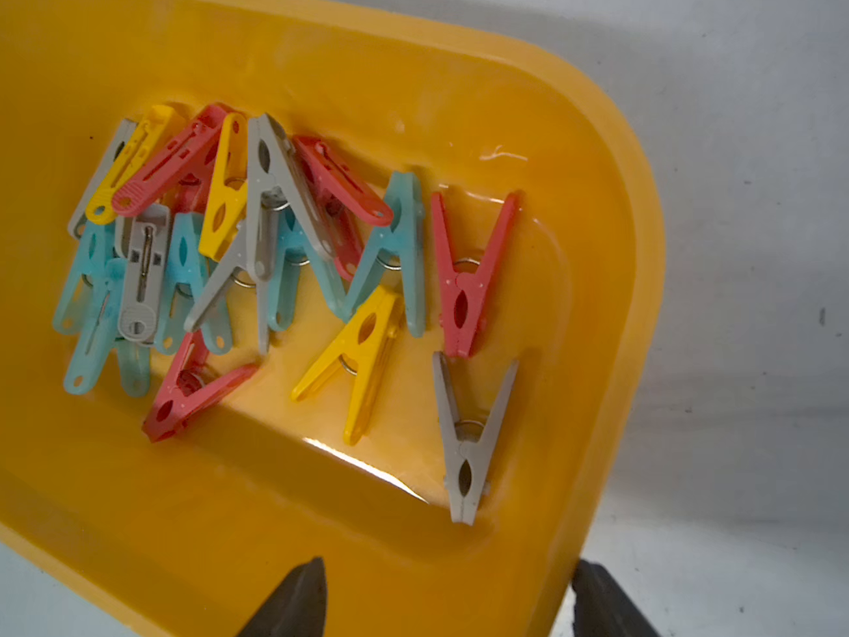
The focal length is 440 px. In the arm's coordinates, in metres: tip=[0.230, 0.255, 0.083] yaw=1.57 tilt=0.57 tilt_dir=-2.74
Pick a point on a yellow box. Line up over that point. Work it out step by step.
Yellow box: pixel (175, 527)
Going straight down, the gripper lands at: (498, 498)
Gap right in the image ~ -0.109 m
Gap up in the image ~ -0.008 m
Image right, in the arm's axes = (cos(yaw), sin(yaw)) = (cos(1.57), sin(1.57)) = (0.001, 1.000)
Image up, in the arm's axes = (-sin(yaw), cos(yaw)) = (-1.000, 0.001)
Move = gap right * image right + gap up * image up = -0.109 * (0.001, 1.000) + (-0.008) * (-1.000, 0.001) = (0.008, -0.109) m
Target = tip + move = (0.230, 0.255) + (0.008, -0.109) = (0.238, 0.146) m
Length of the move = sqrt(0.008**2 + (-0.109)**2) = 0.109 m
Lined up already (within 0.02 m)? 0.109 >= 0.02, so no
